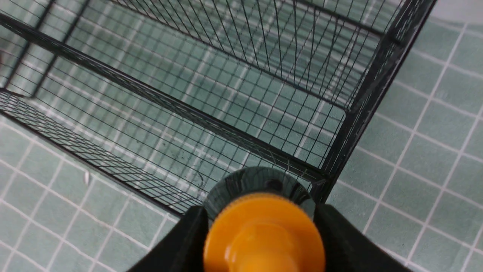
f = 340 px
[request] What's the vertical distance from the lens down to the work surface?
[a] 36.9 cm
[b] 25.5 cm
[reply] a
